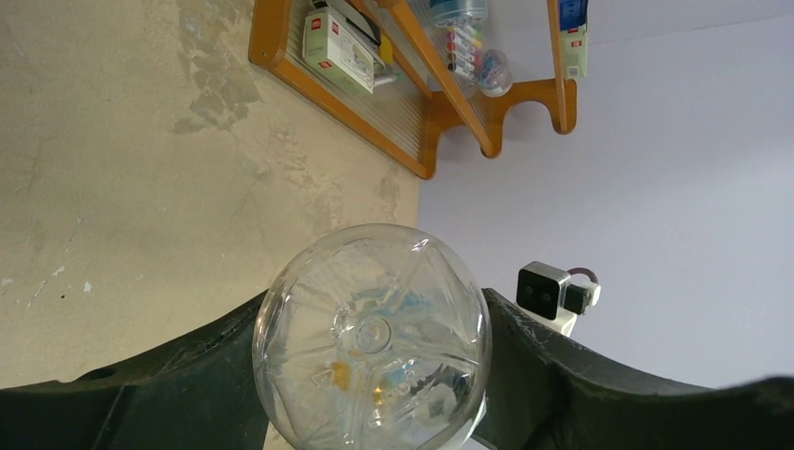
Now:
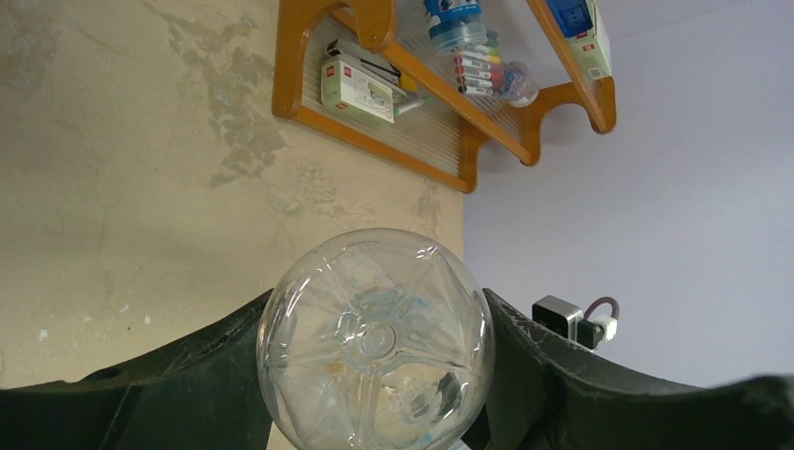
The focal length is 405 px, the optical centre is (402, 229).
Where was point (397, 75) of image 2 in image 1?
[377, 44]
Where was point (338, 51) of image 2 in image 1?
[325, 3]
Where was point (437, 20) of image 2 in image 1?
out of view
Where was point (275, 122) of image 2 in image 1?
[251, 70]
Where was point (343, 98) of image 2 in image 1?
[329, 56]
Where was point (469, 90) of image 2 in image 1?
[457, 69]
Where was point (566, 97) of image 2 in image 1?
[532, 94]
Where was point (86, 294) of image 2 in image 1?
[6, 249]
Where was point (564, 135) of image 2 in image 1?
[521, 132]
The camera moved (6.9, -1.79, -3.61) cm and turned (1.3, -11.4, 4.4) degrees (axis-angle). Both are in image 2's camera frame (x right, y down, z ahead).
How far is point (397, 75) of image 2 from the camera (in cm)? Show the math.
Match in image 1: (377, 44)
Lens distortion: small
Corrected for the turn = (377, 44) rotated by (-1.3, 11.4, -4.4) degrees = (444, 54)
Parallax in x = 444 - 397 = 47 px
Pixels from centre = 444 - 402 = 42 px
Depth = (focal length · move right - pixels from centre · move ahead) / parallax = (405 · 6.9 - 42 · (-3.61)) / 47 = (2794.5 - (-151.62)) / 47 = 2946.12 / 47 = 62.7 cm
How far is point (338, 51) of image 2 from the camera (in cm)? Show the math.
Match in image 1: (325, 3)
Lens distortion: small
Corrected for the turn = (325, 3) rotated by (-1.3, 11.4, -4.4) degrees = (391, 23)
Parallax in x = 391 - 338 = 53 px
Pixels from centre = 391 - 402 = -11 px
Depth = (focal length · move right - pixels from centre · move ahead) / parallax = (405 · 6.9 - (-11) · (-3.61)) / 53 = (2794.5 - 39.71) / 53 = 2754.79 / 53 = 52.0 cm
